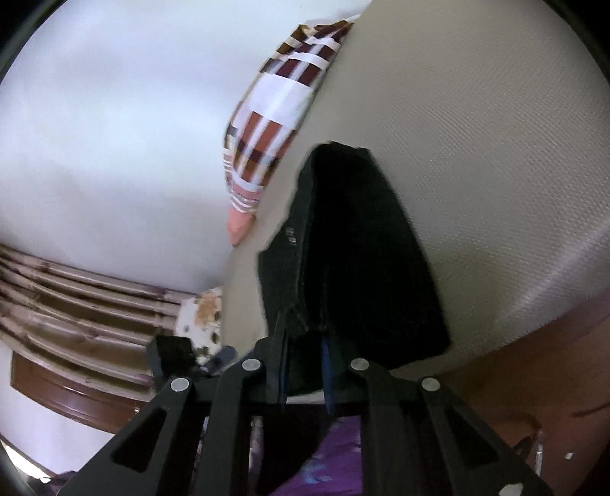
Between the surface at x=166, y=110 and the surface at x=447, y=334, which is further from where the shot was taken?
The surface at x=166, y=110.

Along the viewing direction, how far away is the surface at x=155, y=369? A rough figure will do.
Roughly 10 inches.

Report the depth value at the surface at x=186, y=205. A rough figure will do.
Roughly 34 inches.

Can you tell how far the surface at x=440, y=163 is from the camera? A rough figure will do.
Roughly 6 inches.

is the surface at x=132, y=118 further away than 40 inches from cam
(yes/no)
No.

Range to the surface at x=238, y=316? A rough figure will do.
Roughly 26 inches.

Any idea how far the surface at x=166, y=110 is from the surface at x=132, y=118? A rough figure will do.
Roughly 5 inches.

